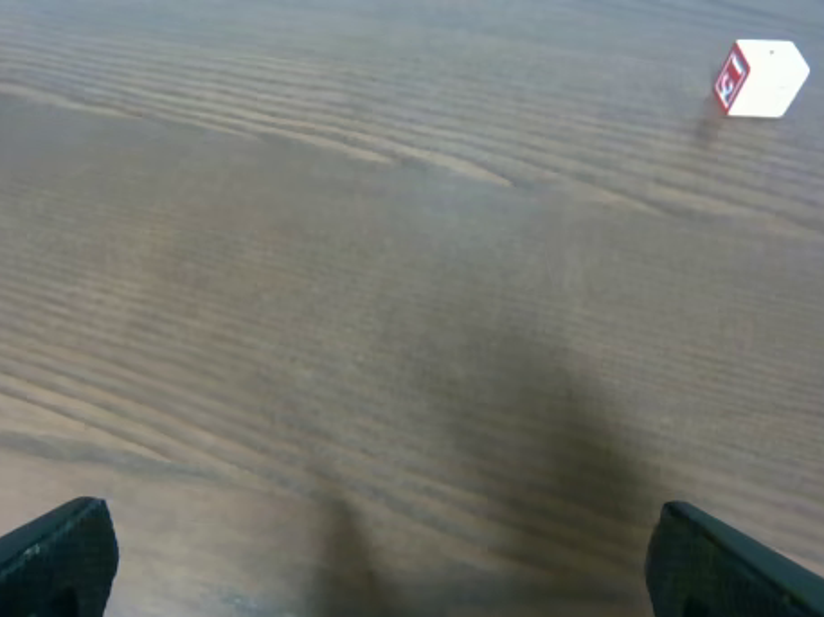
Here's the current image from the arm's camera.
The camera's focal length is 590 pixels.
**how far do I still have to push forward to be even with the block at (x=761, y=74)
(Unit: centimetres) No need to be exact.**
approximately 26 centimetres

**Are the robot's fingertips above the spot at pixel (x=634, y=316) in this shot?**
no

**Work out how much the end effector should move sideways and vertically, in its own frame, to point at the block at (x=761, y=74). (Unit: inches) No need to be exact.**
right 8 inches, up 2 inches

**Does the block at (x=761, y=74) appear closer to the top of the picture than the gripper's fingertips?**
yes

